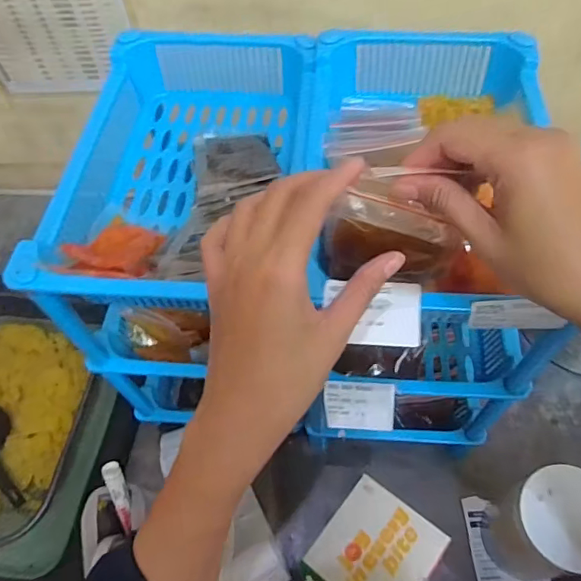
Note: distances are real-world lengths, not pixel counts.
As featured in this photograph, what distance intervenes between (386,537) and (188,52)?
0.523 metres

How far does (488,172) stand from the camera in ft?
0.726

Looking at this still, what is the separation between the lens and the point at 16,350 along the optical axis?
0.632 metres

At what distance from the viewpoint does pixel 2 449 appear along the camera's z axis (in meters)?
0.573

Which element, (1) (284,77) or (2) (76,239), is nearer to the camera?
(2) (76,239)

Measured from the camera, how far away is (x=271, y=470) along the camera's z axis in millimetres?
566

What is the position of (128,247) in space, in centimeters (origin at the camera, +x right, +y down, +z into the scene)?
(-12.5, -3.3, 39.3)

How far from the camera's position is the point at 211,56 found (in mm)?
513

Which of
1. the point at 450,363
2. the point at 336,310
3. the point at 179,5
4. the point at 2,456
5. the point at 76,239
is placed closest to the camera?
the point at 336,310

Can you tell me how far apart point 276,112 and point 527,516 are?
452 millimetres

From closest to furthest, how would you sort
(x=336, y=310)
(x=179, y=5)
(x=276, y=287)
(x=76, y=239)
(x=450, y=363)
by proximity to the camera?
(x=276, y=287) → (x=336, y=310) → (x=76, y=239) → (x=450, y=363) → (x=179, y=5)

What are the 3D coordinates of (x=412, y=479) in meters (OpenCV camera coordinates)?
(0.144, 0.223, 0.559)

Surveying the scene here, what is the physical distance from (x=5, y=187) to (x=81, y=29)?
320mm

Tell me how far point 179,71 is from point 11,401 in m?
0.428

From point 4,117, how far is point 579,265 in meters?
0.828

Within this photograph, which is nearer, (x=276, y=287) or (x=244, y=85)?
(x=276, y=287)

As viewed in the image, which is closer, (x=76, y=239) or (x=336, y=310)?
(x=336, y=310)

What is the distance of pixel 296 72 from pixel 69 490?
51.0cm

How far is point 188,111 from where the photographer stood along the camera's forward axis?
0.518m

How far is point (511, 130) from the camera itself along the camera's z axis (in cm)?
22.6

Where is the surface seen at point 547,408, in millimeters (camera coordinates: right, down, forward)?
(326, 150, 598)

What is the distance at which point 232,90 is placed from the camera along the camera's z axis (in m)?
0.533

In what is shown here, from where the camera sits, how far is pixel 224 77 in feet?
1.724
